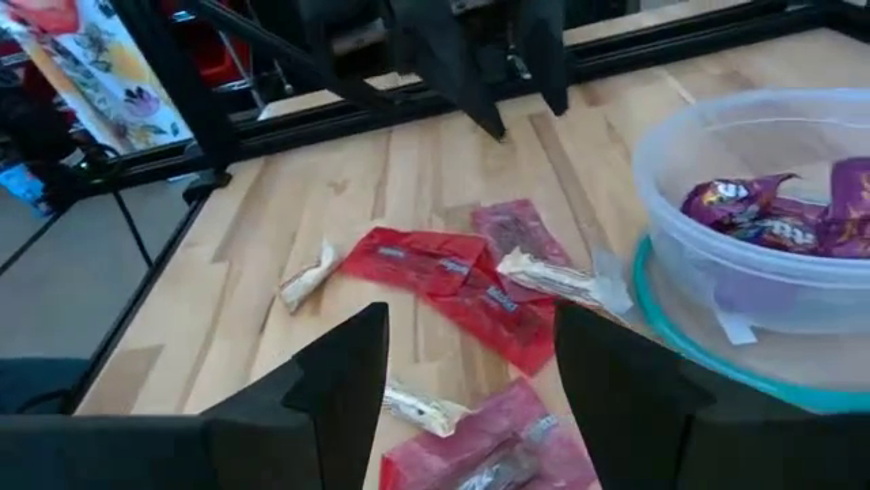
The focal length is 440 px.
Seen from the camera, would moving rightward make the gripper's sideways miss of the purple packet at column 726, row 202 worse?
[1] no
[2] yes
1

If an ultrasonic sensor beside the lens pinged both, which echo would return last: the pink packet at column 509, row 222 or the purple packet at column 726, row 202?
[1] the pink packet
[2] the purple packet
1

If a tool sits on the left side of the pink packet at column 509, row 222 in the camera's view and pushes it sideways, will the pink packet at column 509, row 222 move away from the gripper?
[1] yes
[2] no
1

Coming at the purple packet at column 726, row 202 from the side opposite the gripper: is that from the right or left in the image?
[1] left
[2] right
2

